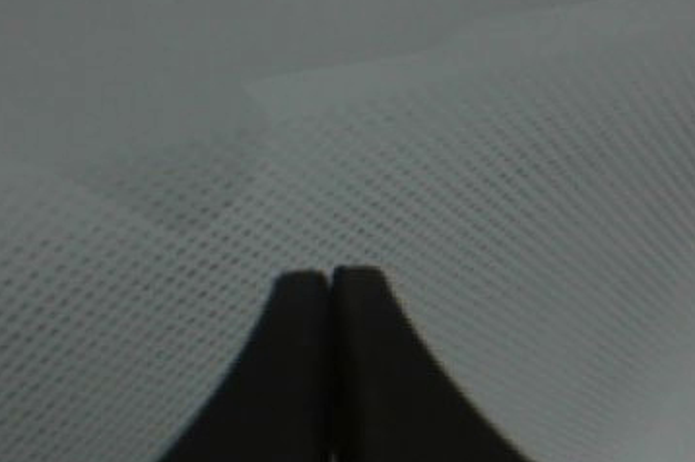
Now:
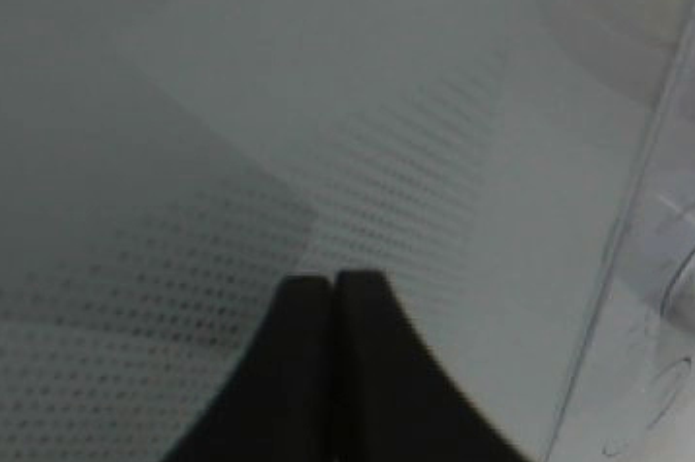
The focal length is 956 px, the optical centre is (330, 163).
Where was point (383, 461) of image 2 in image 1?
on the gripper
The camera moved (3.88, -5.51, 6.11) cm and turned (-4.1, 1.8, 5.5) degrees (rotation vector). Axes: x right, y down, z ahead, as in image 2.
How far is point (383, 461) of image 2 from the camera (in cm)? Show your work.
Match in image 1: it moves with the camera, so can't triangulate
Estimated depth ~ 7.8 cm
